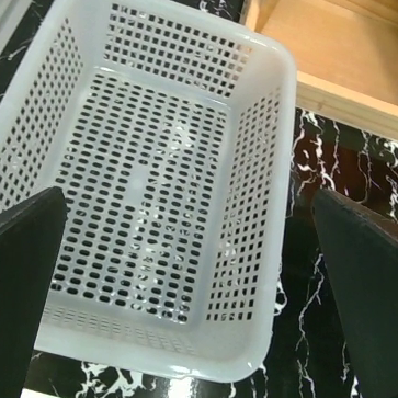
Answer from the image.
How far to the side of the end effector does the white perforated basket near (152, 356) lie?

Left 1.2 inches.

